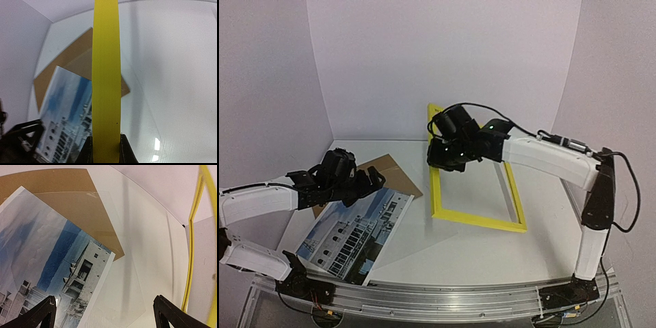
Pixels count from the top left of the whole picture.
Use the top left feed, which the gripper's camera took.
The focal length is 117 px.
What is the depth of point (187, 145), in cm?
21.5
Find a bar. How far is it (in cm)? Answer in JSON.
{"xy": [105, 68], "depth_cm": 8.7}
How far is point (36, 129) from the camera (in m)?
0.173
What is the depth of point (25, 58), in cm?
50.6
